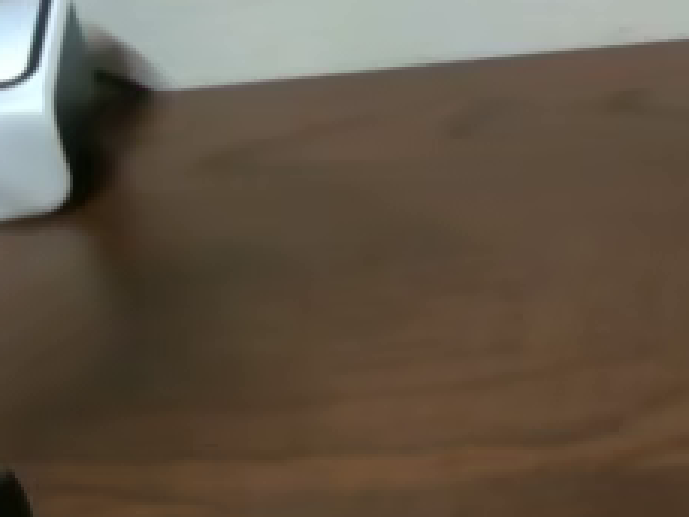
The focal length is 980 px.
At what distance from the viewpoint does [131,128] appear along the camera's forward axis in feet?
1.94

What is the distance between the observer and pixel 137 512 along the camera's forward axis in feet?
1.11

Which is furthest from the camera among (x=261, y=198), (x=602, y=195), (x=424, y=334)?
(x=261, y=198)

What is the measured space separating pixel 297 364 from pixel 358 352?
23 mm

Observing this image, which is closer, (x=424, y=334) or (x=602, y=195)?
(x=424, y=334)

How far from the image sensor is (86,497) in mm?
350

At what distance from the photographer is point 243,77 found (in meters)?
0.62

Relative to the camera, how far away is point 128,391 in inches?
15.40

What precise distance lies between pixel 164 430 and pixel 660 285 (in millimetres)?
196

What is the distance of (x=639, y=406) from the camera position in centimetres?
32.9

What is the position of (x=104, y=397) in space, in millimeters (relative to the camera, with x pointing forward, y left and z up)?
(392, 87, -51)

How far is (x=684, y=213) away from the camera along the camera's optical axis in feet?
1.38

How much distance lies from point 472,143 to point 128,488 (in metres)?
0.25

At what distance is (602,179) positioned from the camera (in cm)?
45.5

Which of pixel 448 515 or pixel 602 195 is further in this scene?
pixel 602 195

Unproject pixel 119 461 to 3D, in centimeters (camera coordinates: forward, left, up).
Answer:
(36.2, 7.5, -6.9)

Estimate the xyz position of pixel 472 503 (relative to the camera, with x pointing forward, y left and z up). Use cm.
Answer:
(31.2, -4.1, -7.7)

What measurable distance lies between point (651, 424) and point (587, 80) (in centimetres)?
27.7

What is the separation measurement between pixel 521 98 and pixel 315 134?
116 mm

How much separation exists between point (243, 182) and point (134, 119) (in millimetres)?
120

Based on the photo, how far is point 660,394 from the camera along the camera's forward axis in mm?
333

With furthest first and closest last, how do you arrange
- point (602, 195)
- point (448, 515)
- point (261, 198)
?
point (261, 198) > point (602, 195) > point (448, 515)

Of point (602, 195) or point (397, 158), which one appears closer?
point (602, 195)
